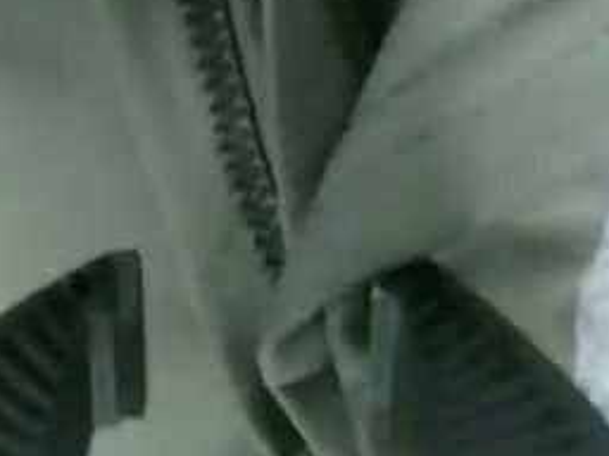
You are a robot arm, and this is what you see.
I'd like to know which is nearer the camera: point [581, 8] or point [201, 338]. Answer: Point [581, 8]
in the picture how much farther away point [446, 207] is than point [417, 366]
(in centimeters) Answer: 2.5 centimeters
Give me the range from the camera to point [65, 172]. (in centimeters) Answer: 14.6 centimeters
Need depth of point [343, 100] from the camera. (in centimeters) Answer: 13.8 centimeters
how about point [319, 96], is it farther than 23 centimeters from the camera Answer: No
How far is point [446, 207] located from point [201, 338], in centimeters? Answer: 4.0 centimeters
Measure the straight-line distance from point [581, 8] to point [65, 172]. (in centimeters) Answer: 7.1 centimeters
